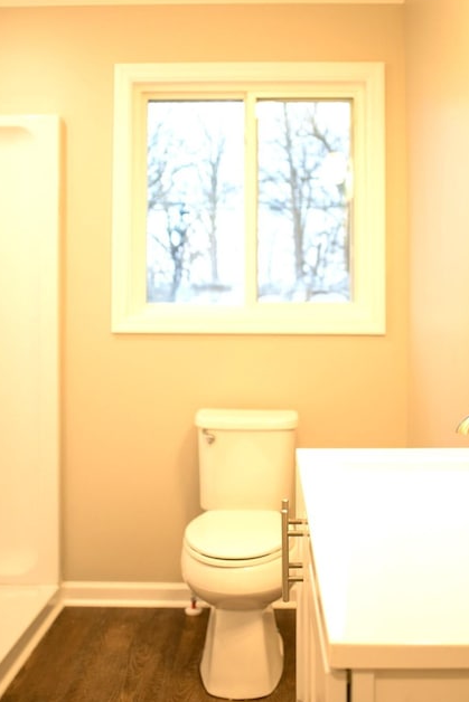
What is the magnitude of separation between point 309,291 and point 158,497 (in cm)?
108

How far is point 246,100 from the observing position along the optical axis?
2.26 m

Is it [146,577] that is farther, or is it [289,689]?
[146,577]

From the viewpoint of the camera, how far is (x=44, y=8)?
7.32ft

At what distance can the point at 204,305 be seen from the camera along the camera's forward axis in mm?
2364

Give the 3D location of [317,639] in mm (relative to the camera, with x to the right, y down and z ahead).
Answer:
(116, 397, 785)

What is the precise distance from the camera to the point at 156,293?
94.6 inches

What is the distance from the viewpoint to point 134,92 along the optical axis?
229 centimetres

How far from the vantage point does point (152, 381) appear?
2315 mm

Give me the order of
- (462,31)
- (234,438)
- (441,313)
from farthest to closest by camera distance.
1. (234,438)
2. (441,313)
3. (462,31)

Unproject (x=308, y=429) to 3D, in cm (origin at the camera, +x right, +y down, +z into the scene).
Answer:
(31, 32, 228)

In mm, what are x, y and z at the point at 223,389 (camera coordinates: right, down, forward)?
(-43, 154, 2291)

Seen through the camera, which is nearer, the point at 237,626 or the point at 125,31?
the point at 237,626

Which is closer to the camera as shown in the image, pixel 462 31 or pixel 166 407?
pixel 462 31

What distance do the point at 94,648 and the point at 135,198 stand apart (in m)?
1.75

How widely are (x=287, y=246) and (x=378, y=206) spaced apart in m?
0.43

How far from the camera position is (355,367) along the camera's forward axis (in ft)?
7.38

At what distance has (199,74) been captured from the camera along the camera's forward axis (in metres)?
2.21

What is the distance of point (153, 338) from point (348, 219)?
984 millimetres

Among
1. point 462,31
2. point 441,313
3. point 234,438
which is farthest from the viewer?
point 234,438

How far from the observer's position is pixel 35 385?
7.75ft

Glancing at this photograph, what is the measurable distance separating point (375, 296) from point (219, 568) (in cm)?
120

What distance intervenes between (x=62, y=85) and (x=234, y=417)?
1567 millimetres
